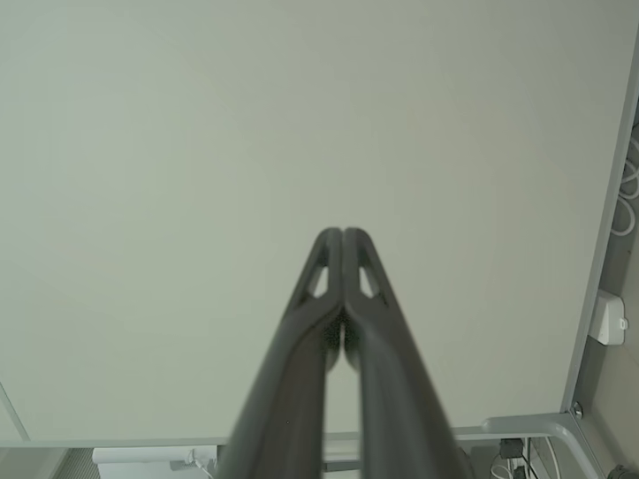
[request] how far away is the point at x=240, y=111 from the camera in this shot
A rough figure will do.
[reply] Along the camera's viewing axis, the point at x=240, y=111 is 63 centimeters out.
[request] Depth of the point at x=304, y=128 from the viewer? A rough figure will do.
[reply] The point at x=304, y=128 appears at a camera distance of 64 centimeters.
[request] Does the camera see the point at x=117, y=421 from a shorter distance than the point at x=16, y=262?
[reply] Nope.
